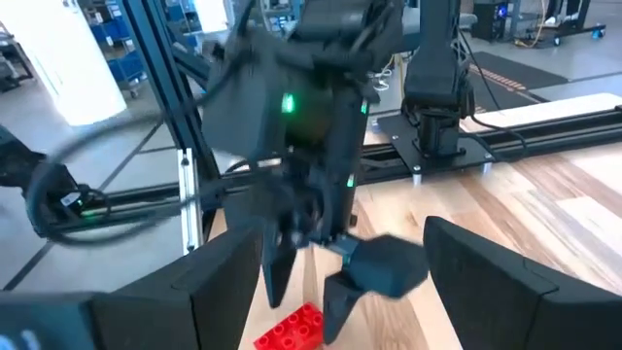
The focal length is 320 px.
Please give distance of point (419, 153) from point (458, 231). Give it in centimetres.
42
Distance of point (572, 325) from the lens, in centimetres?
5
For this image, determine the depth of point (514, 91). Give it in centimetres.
270
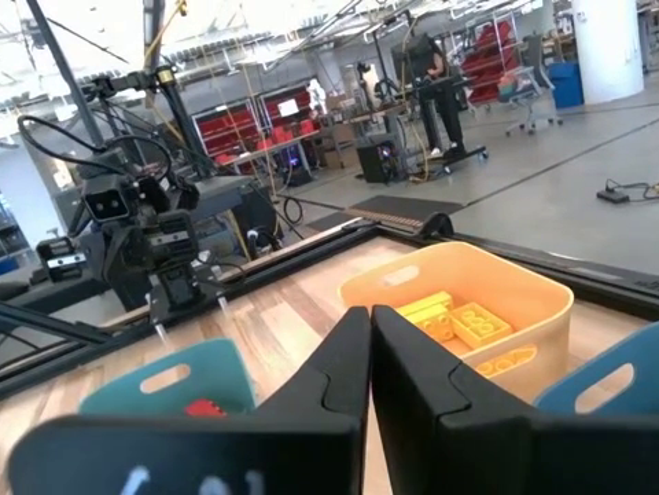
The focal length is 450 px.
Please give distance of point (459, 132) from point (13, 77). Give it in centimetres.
447
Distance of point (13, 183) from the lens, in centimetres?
444
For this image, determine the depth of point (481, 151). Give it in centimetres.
488
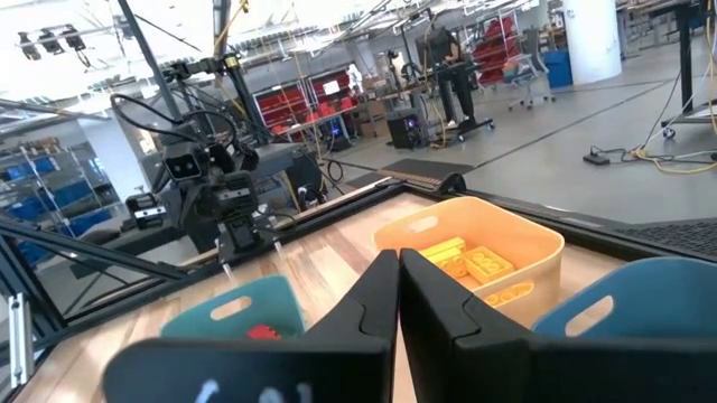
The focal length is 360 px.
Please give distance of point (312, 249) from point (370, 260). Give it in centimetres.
16
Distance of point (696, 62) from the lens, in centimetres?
314
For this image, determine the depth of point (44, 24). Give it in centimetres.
385
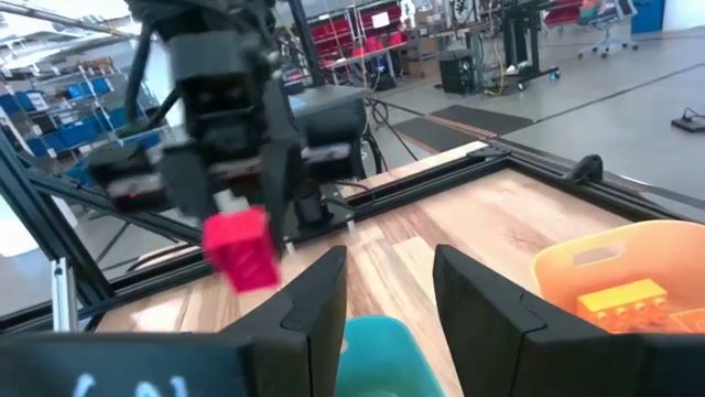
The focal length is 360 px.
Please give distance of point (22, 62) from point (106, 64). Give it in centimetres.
78
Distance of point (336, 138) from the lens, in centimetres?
28
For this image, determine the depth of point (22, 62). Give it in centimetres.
396
